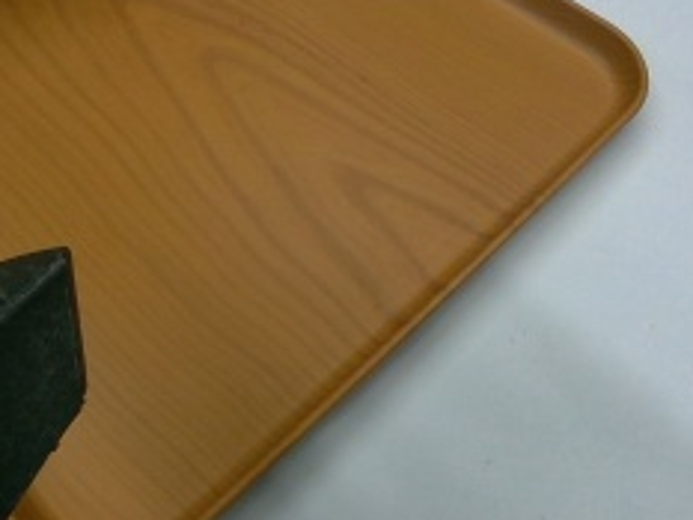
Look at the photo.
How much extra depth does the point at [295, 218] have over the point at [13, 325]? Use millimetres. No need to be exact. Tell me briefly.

The point at [295, 218] sits deeper in the scene than the point at [13, 325], by 145 millimeters.

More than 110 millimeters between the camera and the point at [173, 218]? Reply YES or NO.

YES

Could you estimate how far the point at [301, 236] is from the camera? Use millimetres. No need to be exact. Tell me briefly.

The point at [301, 236] appears at a camera distance of 217 millimeters.

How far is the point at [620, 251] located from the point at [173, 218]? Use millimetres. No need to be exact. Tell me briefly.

The Euclidean distance from the point at [620, 251] to the point at [173, 218] measures 151 millimeters.

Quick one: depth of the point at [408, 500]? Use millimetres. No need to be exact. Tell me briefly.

The z-distance from the camera to the point at [408, 500] is 181 millimeters.

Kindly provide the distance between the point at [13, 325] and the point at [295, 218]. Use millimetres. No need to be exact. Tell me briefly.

The real-world distance between the point at [13, 325] and the point at [295, 218] is approximately 149 millimeters.

